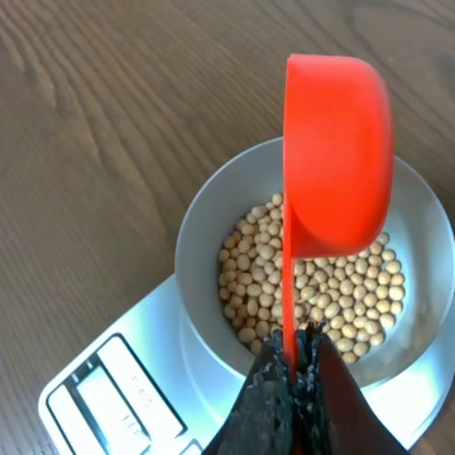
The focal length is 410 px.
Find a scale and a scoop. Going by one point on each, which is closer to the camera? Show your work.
Scale: pixel (139, 400), depth ≈ 21.7 cm
Scoop: pixel (338, 127), depth ≈ 9.8 cm
Comparison: 9.8 < 21.7
Closer to the camera: scoop
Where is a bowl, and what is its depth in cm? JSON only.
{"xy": [243, 185], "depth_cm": 20.9}
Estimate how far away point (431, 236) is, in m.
0.180
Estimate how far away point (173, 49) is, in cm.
35.4
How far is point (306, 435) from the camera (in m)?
0.064
